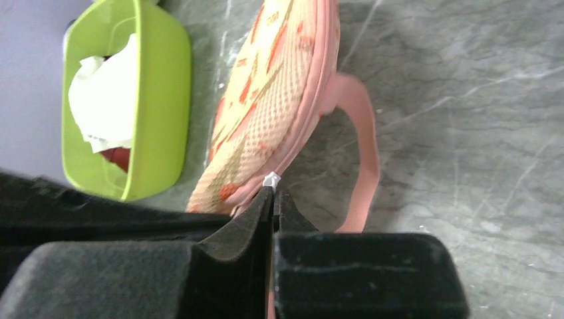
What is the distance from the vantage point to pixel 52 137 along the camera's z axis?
660 mm

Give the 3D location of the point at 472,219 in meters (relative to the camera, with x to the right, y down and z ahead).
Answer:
(0.112, 0.037, 0.173)

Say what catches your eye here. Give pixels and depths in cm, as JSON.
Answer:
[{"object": "pink strap", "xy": [364, 133], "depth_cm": 21.8}]

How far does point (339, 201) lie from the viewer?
0.768 ft

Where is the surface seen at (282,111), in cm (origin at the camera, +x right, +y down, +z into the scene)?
(-0.2, -2.2, 13.8)

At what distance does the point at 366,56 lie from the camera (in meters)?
0.219

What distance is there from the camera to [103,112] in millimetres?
414

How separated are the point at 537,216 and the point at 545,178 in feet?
0.069

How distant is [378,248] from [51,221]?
12.8cm

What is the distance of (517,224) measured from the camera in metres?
0.159

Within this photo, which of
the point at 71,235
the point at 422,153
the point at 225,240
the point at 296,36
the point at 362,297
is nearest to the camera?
the point at 362,297

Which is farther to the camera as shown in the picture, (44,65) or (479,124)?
(44,65)

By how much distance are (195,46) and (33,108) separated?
0.501 metres

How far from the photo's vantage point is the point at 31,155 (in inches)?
25.22

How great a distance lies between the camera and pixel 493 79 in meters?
0.166

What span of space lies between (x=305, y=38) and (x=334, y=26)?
0.048 ft

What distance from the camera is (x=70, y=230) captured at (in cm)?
11.5

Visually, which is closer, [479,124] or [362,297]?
[362,297]
